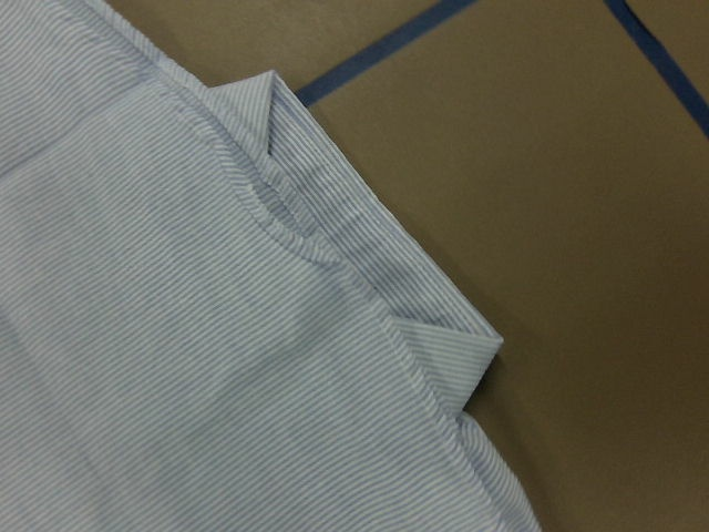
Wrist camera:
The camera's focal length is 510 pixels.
Give an estimate of the distance between the surface at <130, 344> and the surface at <240, 62>. In centimetres, please. Number only. Answer: 14.2
Tell me the distance from the viewpoint to the surface at <430, 154>. In centimetres, please. Number only. Answer: 24.1
distance from the surface at <430, 154> to the surface at <582, 282> in centimetres? Number only. Answer: 9.1
